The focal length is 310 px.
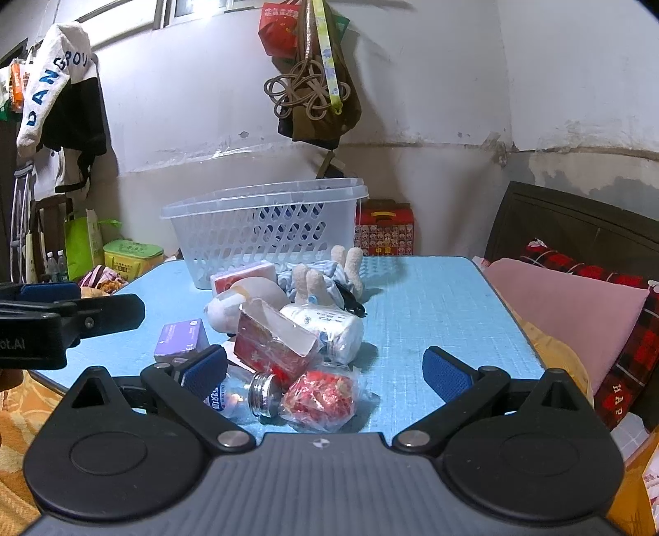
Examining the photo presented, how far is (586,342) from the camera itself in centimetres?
49.9

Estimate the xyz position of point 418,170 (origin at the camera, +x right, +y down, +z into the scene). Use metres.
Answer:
(0.388, -0.450, 1.214)

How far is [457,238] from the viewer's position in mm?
1324

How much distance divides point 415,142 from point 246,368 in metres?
1.22

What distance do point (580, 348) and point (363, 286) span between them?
55.4cm

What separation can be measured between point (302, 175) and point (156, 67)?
34.15 inches

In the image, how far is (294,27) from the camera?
2.692 ft

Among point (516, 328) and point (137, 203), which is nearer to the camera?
point (516, 328)

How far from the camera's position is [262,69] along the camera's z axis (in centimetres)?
103.0

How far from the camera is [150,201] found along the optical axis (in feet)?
3.86

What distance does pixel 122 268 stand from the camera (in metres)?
1.09

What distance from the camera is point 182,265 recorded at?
21.66 inches

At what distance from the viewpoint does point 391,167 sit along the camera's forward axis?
120.6cm

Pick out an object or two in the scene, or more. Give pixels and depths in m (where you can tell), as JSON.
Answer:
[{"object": "clear bottle", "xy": [243, 396]}, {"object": "white roll", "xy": [325, 330], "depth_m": 0.236}, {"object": "red bagged snack", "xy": [321, 398], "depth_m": 0.177}, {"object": "pink pillow", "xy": [573, 309], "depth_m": 0.584}, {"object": "red carton", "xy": [276, 346], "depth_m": 0.201}]

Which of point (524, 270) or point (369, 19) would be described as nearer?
point (524, 270)

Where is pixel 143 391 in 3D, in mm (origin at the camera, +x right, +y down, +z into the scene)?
(-56, 35, 77)

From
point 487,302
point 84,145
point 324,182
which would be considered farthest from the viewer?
point 84,145

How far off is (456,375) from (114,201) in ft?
5.03
